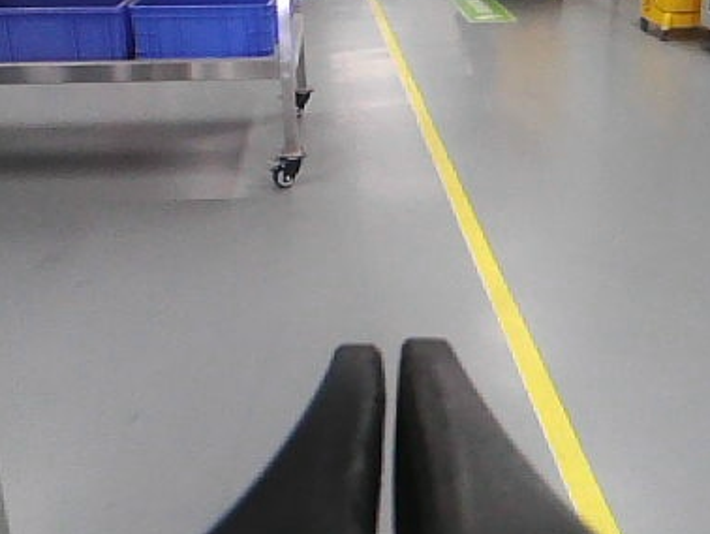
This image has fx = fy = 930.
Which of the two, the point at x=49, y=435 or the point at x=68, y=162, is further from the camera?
point at x=68, y=162
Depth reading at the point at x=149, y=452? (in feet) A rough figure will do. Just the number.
6
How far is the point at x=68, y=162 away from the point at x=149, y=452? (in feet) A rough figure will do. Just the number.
5
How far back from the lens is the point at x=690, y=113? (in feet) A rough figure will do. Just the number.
11
